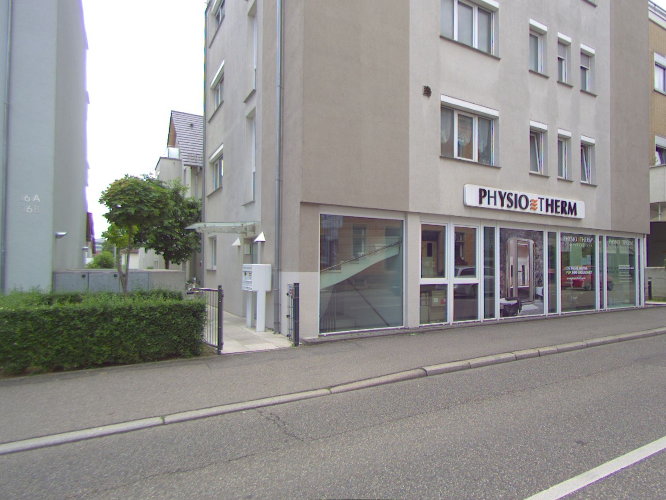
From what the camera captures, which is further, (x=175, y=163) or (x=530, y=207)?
(x=175, y=163)

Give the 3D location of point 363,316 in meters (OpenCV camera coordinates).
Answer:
(0.84, 1.73, 11.00)

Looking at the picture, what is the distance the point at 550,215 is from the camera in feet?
37.6

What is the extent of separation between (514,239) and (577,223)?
8.98 ft

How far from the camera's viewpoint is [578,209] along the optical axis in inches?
470

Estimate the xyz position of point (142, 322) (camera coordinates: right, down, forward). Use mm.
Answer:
(-2844, 1038, 6332)

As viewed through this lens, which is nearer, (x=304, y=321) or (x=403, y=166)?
(x=304, y=321)

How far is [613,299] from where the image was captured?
14.0m

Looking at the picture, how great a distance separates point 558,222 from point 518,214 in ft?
6.59

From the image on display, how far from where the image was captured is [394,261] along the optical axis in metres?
9.52

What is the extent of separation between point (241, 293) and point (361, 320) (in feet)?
11.3

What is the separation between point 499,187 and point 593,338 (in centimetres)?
413

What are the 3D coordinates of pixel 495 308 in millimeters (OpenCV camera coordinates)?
(4300, 1482, 10561)

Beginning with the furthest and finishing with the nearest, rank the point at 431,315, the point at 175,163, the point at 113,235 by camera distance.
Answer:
1. the point at 175,163
2. the point at 113,235
3. the point at 431,315

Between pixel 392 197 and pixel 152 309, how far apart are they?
5.11 meters

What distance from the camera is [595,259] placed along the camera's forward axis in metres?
12.8

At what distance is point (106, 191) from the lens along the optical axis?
7420 millimetres

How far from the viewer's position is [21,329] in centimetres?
565

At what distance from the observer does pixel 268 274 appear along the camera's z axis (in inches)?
360

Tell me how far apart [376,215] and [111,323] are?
540cm

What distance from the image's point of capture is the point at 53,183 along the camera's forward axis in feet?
34.0

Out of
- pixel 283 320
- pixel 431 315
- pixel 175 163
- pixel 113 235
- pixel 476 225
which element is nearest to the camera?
pixel 283 320

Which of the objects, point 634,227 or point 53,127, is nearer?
point 53,127
